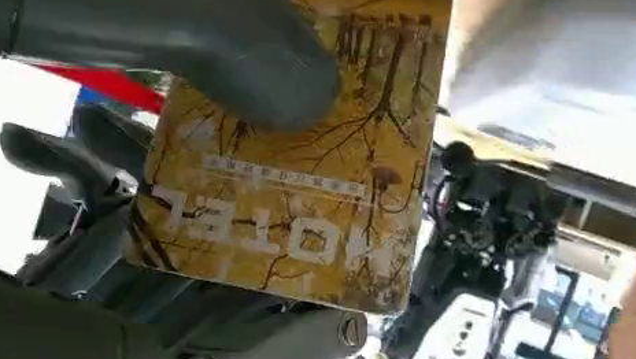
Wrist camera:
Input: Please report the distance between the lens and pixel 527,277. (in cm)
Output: ~224.3 centimetres
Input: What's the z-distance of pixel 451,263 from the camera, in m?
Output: ~2.150 metres
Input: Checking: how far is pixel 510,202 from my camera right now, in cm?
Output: ~215.6 centimetres
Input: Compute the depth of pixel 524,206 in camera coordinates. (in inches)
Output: ~85.6 inches
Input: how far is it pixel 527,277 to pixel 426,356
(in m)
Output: ~0.507 metres
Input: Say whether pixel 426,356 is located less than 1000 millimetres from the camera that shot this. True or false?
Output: False
